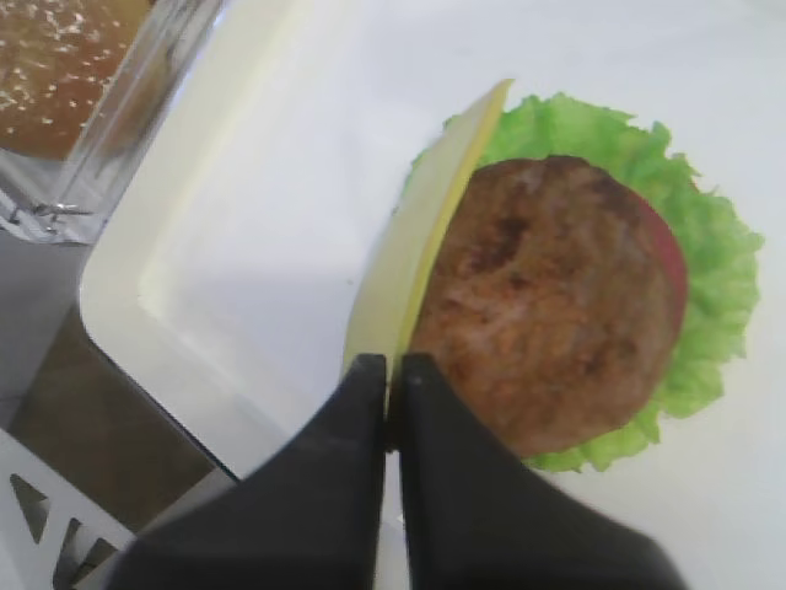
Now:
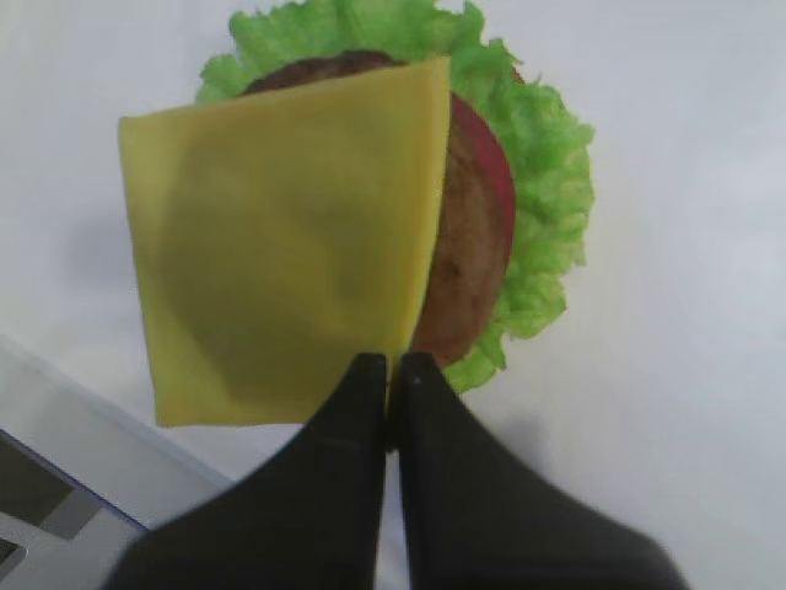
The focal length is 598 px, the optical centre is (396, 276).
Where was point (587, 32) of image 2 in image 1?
[757, 152]
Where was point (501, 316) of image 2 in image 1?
[659, 394]
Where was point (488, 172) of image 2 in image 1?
[667, 266]
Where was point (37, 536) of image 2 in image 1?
hidden
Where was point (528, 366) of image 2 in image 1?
[676, 444]
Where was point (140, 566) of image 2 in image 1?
on the gripper
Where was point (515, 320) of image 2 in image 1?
[671, 399]
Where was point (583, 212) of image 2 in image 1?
[746, 309]
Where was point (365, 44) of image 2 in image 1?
[558, 148]
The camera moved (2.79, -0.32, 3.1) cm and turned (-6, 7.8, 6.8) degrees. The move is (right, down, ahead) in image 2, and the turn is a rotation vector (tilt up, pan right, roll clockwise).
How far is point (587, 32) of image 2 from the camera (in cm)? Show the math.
Same point in image 1: (757, 152)
Lens distortion: small
With the camera's turn undone = (757, 152) rotated by (6, -7.8, -6.8) degrees = (643, 60)
Parallax in x = 643 - 587 = 56 px
Pixels from centre = 643 - 396 = 247 px
Depth = (focal length * move right - pixels from centre * move ahead) / parallax = (598 * 2.79 - 247 * 3.1) / 56 = (1668.42 - 765.7) / 56 = 902.72 / 56 = 16.1 cm
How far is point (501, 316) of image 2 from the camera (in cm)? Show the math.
Same point in image 1: (659, 394)
Lens distortion: small
With the camera's turn undone = (659, 394) rotated by (6, -7.8, -6.8) degrees = (572, 301)
Parallax in x = 572 - 501 = 71 px
Pixels from centre = 572 - 396 = 176 px
Depth = (focal length * move right - pixels from centre * move ahead) / parallax = (598 * 2.79 - 176 * 3.1) / 71 = (1668.42 - 545.6) / 71 = 1122.82 / 71 = 15.8 cm
